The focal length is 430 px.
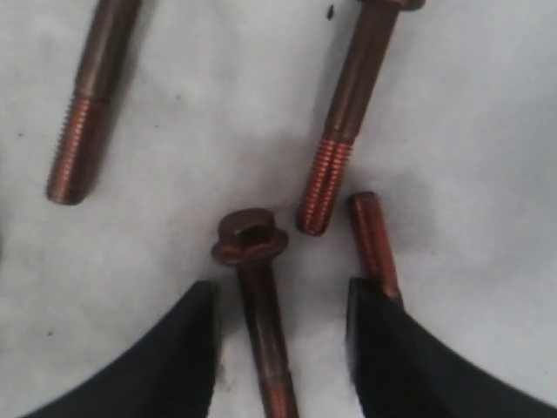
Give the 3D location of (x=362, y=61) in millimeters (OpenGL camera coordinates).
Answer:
(20, 31, -103)

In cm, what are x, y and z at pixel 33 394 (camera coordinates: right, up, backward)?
(-6.9, -5.7, -12.1)

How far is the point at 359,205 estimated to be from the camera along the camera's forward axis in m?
0.113

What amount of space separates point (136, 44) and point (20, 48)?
2.7 cm

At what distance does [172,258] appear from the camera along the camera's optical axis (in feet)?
0.386

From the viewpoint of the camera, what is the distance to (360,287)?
107 mm

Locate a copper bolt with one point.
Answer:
(254, 262)

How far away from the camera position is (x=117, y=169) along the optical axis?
0.111 meters

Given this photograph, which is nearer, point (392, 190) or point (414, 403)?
point (414, 403)

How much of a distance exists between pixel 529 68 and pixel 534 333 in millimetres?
83

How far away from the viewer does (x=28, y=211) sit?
0.112 metres

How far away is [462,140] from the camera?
0.416 feet

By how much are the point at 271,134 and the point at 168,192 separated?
32 millimetres

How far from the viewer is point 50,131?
109mm

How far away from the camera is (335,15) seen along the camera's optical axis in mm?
114

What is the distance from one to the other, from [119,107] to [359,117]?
60mm

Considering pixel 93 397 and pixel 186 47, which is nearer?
pixel 93 397
